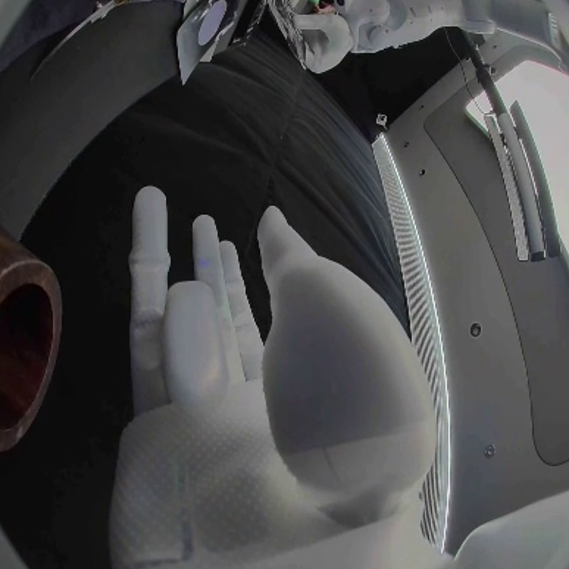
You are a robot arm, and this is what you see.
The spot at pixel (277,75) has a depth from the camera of 120.6 centimeters.
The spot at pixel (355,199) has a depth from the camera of 131.0 centimeters.
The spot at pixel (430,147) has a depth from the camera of 152.1 centimeters.
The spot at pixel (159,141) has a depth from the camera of 53.2 centimeters.
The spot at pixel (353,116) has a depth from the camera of 208.3 centimeters.
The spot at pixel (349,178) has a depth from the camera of 135.7 centimeters.
